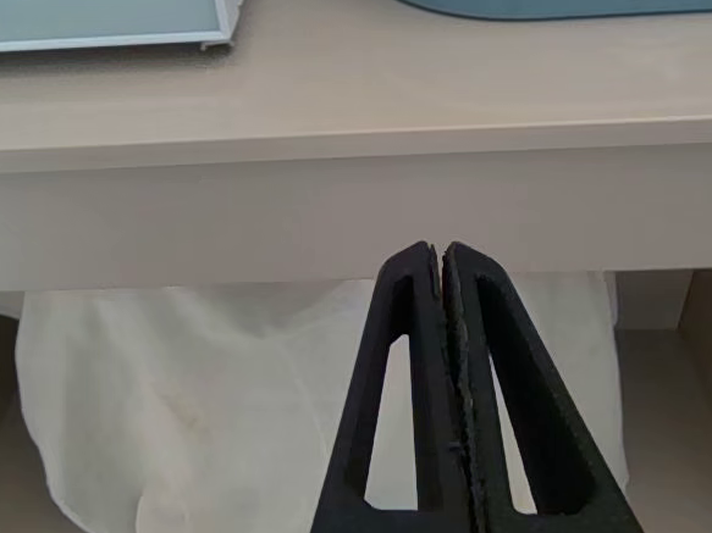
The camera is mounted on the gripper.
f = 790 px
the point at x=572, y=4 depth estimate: 482 millimetres
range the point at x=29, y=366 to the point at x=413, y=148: 424 millimetres
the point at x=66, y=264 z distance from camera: 468 millimetres
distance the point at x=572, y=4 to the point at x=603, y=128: 124 millimetres
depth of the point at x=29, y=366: 665 millimetres
